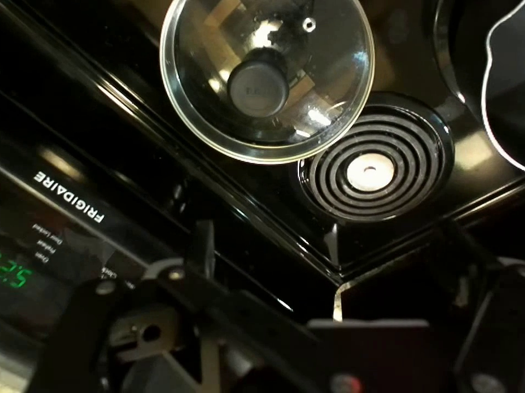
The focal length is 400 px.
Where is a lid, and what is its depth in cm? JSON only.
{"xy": [303, 67], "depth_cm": 40.7}
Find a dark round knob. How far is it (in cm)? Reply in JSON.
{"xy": [258, 90], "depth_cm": 34.4}
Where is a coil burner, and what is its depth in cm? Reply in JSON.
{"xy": [370, 172], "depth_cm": 46.3}
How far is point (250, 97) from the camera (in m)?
0.348
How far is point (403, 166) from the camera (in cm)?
45.4
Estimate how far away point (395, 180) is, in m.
0.466
